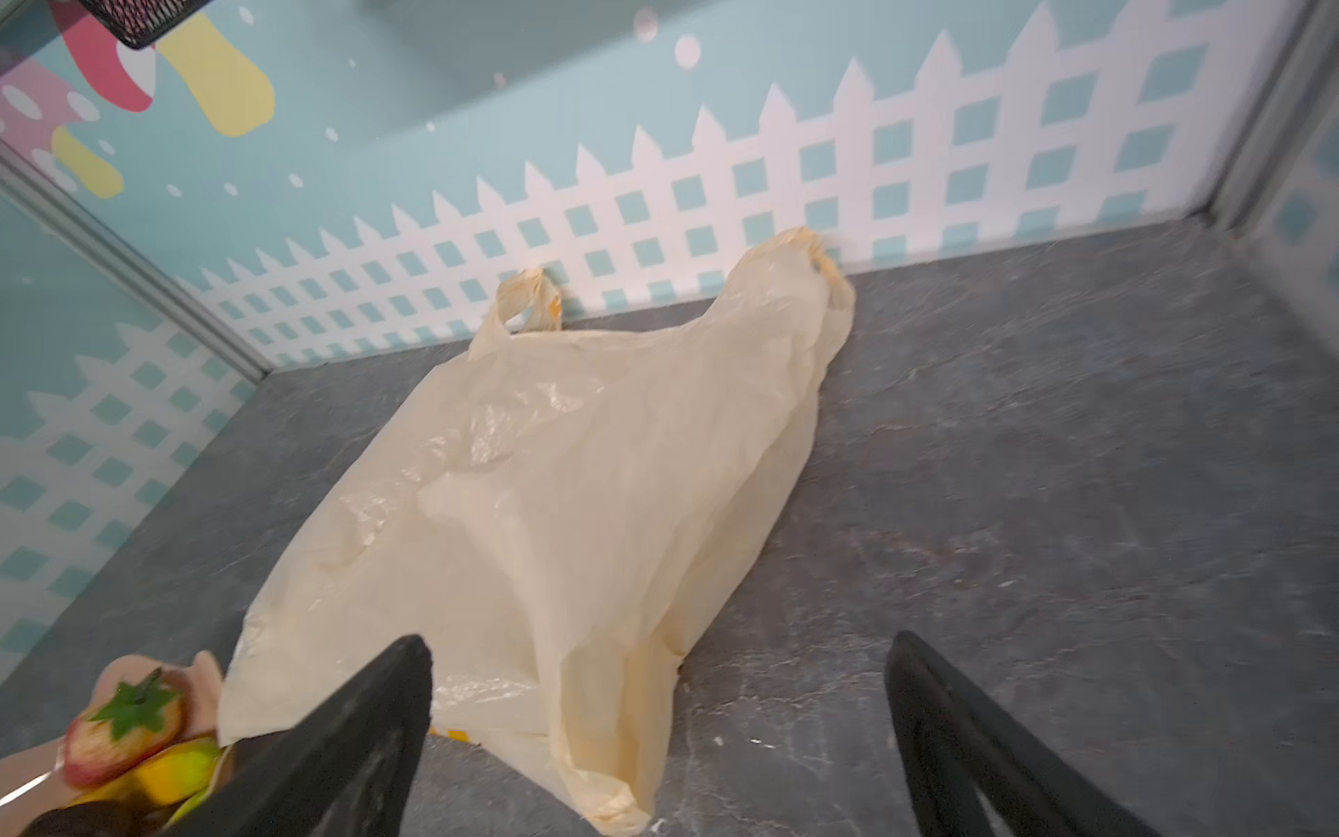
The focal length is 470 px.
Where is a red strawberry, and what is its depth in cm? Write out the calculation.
Location: (123, 730)
Endpoints: (108, 701), (143, 759)
Size in the image = sqrt((143 - 108)^2 + (759 - 701)^2) = 68 px
True size ≈ 4.2 cm
Distance from the camera = focal length * true size / size in the image = 470 * 4.2 / 68 = 29.0 cm
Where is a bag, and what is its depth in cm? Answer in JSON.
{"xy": [546, 521], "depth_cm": 21.5}
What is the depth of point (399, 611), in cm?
26.3
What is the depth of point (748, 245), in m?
0.489
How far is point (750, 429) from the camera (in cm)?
26.4
